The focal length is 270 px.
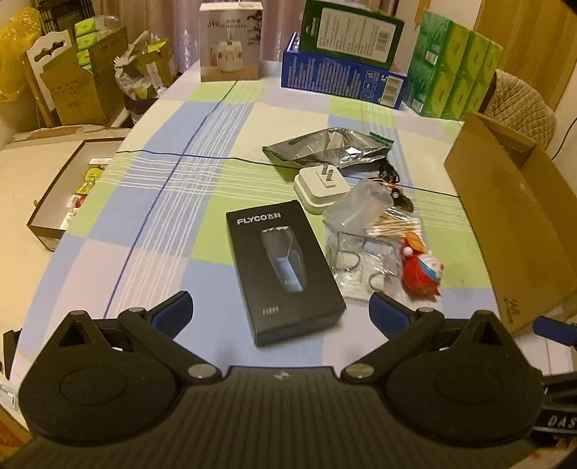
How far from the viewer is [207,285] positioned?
0.264 m

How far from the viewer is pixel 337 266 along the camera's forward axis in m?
0.278

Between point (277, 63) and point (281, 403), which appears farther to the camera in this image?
point (277, 63)

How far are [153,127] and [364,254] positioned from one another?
0.406 m

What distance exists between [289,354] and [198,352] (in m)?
0.083

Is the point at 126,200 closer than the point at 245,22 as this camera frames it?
Yes

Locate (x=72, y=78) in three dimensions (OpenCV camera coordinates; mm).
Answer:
(-839, -608, 705)

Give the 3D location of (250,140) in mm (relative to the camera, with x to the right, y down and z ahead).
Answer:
(-51, -142, 415)

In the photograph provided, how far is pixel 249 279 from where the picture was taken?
0.734ft

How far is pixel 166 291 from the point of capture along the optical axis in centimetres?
25.4

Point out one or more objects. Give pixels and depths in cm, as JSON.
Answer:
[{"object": "black shaver box", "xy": [283, 271], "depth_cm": 23.1}, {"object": "white plug", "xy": [321, 186], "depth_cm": 33.0}]

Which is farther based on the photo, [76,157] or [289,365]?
[76,157]

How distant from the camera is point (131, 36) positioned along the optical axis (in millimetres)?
1153

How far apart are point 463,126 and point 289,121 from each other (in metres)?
0.316

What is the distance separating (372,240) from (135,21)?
1.782m

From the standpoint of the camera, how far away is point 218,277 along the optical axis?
270mm

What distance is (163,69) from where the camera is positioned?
89.0 centimetres

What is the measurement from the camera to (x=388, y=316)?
0.373ft
